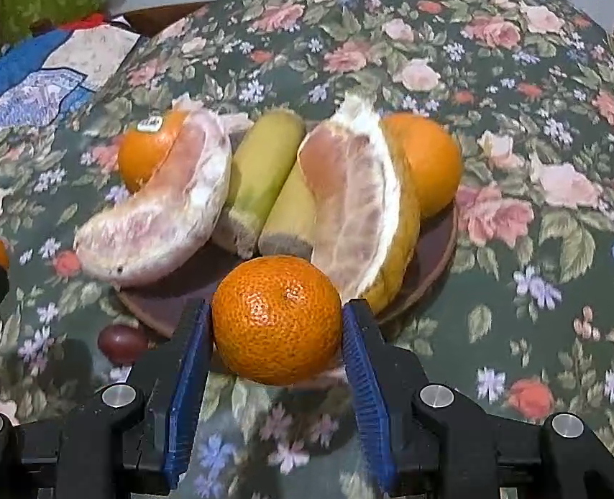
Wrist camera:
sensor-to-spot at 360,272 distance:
169mm.
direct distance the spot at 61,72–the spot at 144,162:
787mm.
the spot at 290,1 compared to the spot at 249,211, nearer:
The spot at 249,211.
